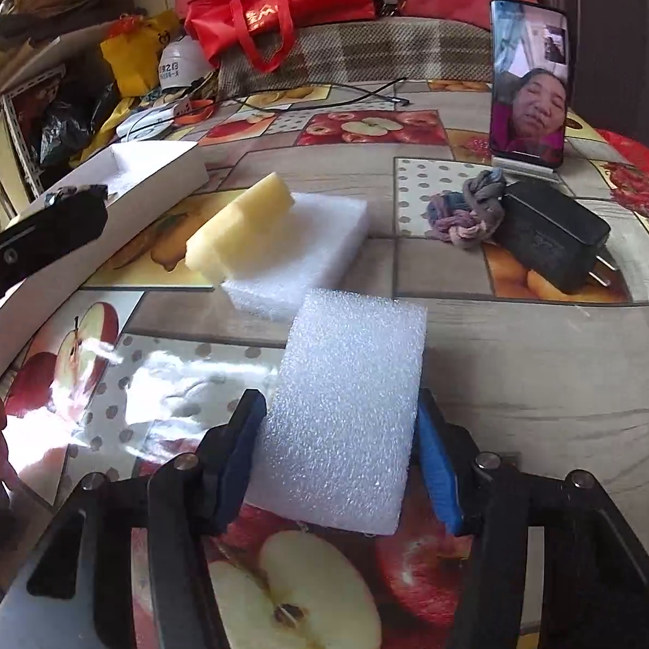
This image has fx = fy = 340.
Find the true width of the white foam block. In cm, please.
4.9 centimetres.
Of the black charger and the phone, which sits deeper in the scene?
The phone.
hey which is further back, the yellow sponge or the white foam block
The yellow sponge.
